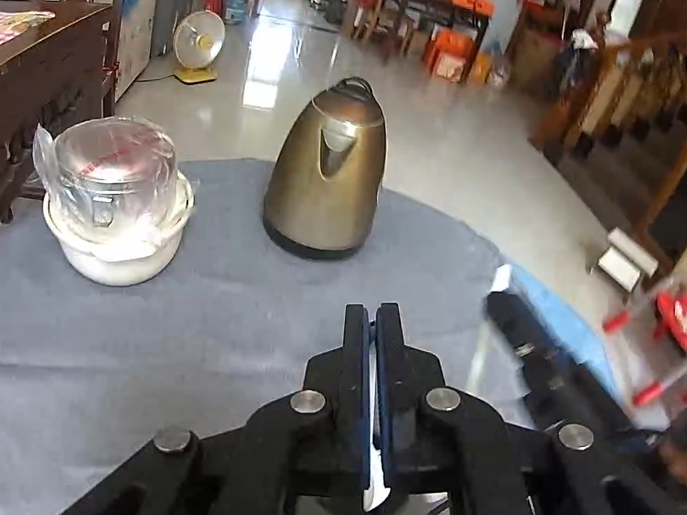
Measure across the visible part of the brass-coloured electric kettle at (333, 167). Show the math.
Physical size ≈ 13.5 cm
Edge pixels: (277, 155), (382, 179)
Size in pixels = √((382 − 277)² + (179 − 155)²) = 108 px
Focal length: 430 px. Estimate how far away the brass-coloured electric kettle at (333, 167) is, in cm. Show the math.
Depth = focal length × physical size ÷ size in pixels = 430 × 13.5 ÷ 108 = 53.8 cm
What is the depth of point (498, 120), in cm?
324.3
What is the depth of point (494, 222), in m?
1.930
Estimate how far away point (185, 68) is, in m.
2.280
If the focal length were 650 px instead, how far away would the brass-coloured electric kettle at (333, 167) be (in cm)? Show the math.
Depth = focal length × physical size ÷ size in pixels = 650 × 13.5 ÷ 108 = 81.2 cm
